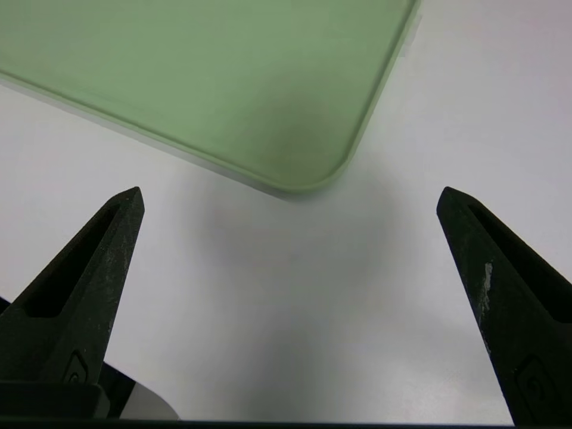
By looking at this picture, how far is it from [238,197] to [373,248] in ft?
0.290

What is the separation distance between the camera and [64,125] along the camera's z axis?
0.905ft

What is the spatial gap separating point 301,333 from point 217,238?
0.077 meters

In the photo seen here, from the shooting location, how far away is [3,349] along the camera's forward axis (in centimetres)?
6.1

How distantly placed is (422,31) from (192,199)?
18.2 cm

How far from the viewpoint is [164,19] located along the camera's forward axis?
279 mm

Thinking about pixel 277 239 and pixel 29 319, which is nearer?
pixel 29 319

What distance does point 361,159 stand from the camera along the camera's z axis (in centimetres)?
24.1

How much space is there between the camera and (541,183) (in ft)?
0.737

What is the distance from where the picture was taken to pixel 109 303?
0.089 m

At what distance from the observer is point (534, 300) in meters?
0.079

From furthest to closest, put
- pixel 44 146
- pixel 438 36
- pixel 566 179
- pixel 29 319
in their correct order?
pixel 44 146, pixel 438 36, pixel 566 179, pixel 29 319

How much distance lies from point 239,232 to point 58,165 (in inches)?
5.82

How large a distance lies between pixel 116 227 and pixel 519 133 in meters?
0.229

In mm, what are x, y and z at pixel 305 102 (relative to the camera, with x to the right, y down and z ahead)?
(12, -72, 251)

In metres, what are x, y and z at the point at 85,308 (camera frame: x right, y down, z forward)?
(-0.041, 0.019, 0.075)

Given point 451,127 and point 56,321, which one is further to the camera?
point 451,127

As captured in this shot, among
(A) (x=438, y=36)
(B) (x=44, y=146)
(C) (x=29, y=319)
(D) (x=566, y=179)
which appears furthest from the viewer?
(B) (x=44, y=146)

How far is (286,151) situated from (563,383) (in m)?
0.195

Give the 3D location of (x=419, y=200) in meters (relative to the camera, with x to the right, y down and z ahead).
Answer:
(0.077, -0.008, 0.232)

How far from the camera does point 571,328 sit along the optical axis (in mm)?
74

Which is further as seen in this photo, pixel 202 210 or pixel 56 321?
pixel 202 210

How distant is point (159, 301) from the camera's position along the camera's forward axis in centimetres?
24.1
